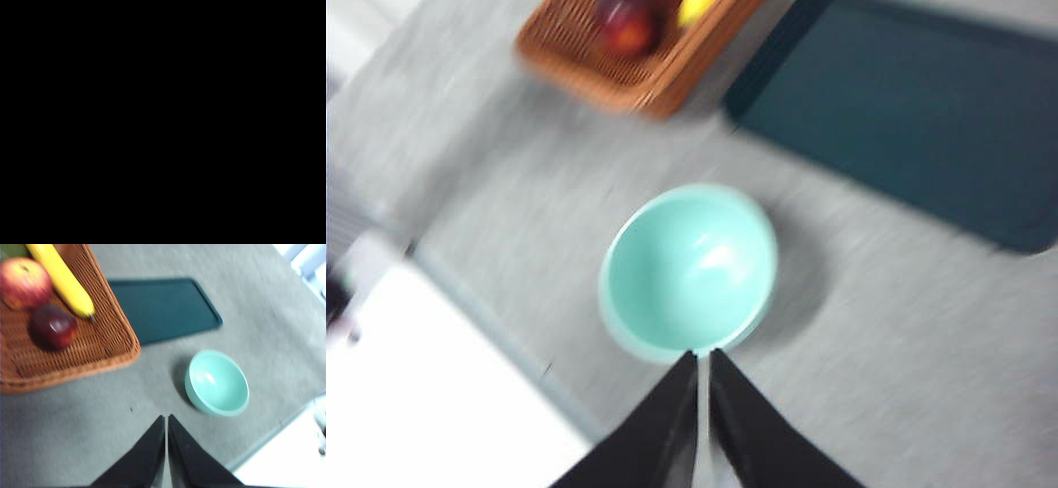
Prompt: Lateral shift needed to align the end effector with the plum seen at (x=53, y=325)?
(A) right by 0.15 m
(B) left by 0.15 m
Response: (B)

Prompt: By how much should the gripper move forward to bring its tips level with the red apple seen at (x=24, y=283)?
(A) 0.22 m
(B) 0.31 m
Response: (A)

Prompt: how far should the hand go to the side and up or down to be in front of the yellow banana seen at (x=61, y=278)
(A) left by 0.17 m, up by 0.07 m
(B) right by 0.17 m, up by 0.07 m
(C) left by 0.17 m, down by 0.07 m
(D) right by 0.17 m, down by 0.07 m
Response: (A)

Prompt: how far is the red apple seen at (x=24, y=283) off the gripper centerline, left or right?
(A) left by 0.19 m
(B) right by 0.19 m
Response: (A)

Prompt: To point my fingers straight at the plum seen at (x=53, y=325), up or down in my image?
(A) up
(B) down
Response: (A)

